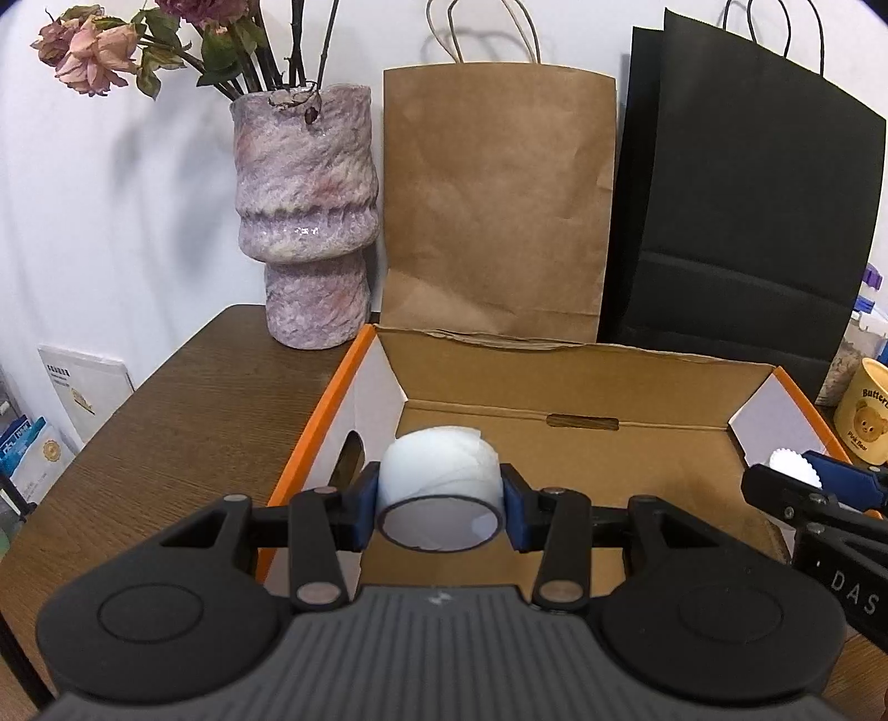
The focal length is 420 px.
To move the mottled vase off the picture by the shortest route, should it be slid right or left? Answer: left
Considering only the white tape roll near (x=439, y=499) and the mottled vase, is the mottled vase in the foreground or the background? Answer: the background
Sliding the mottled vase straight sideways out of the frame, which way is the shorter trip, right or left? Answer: left
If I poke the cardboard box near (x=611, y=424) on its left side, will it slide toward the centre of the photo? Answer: no
